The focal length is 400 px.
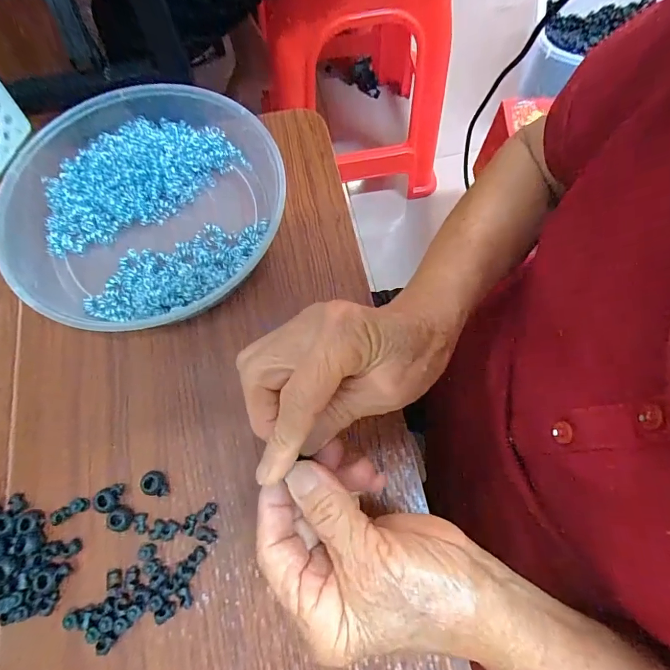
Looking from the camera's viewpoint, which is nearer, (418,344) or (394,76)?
(418,344)

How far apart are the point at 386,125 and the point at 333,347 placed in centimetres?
123.3

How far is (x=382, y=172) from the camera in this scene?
0.918 m

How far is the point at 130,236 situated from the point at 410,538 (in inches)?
12.66

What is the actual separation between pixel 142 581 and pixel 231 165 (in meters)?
0.336

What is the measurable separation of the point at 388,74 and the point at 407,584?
135.2 centimetres

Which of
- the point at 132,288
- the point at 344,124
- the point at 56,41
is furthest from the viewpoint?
the point at 344,124

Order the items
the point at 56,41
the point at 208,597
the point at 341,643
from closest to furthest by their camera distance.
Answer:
the point at 341,643, the point at 208,597, the point at 56,41

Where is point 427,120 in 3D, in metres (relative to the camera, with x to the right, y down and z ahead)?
(0.235, -0.549, 1.019)

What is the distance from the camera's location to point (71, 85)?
1.551ft

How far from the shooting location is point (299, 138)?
382 mm

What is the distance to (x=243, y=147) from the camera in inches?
14.11

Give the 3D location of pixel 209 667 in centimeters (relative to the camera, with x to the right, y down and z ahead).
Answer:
(-7.9, 20.9, 24.9)

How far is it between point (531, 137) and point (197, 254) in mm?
271

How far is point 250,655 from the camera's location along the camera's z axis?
0.816 feet

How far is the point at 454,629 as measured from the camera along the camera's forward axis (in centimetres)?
16.5

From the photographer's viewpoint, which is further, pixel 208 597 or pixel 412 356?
pixel 208 597

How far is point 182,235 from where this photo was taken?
352mm

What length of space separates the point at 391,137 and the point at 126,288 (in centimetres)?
115.0

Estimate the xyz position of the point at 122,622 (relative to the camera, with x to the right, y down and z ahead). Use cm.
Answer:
(-13.2, 17.8, 24.3)

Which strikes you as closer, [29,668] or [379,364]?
[379,364]

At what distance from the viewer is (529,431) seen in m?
0.244

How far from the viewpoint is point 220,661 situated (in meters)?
0.250
